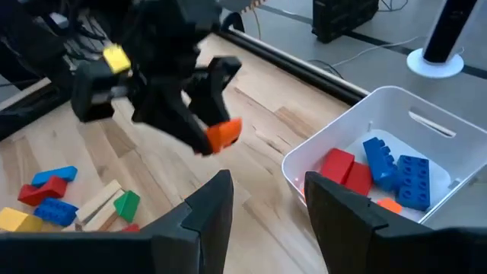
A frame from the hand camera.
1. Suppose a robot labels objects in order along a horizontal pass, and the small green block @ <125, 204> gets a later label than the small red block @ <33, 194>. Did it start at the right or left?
Left
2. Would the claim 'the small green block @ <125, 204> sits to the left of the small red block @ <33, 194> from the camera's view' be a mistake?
Yes
